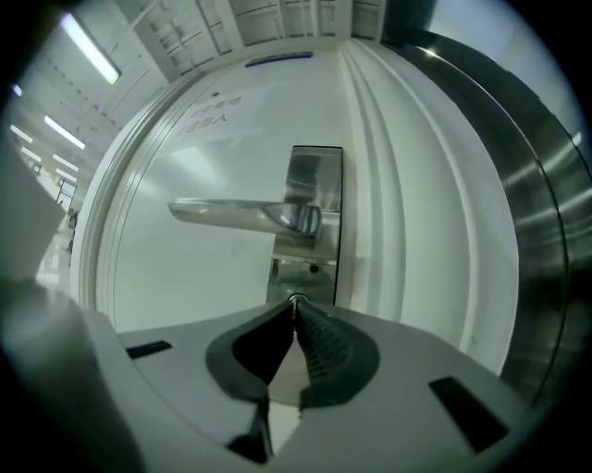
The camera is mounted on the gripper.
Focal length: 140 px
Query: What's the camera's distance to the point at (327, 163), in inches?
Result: 6.2 inches
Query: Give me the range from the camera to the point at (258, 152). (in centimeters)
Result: 18.6 centimeters
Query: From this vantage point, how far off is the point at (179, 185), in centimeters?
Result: 20.2 centimeters
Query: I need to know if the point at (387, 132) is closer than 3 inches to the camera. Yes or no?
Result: no
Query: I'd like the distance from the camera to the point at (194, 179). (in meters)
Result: 0.197 meters
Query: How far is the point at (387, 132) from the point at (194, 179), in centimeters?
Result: 29.0 centimeters
